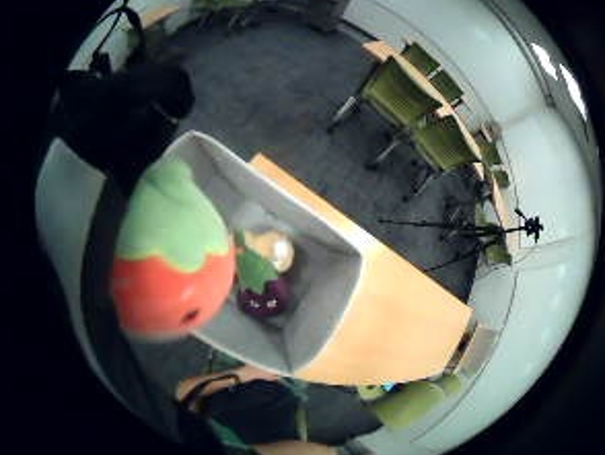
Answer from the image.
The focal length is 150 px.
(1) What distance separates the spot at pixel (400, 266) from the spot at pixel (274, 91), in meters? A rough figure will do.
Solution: Looks like 1.96 m.
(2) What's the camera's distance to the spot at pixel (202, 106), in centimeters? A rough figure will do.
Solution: That's 115 cm.
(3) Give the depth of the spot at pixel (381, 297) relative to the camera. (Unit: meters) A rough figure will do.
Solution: 0.41 m, roughly.
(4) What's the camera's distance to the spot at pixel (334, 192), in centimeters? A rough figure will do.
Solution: Estimated at 127 cm.
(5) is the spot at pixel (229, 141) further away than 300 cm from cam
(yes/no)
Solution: no
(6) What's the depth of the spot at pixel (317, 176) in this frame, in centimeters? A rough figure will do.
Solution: Depth: 127 cm.
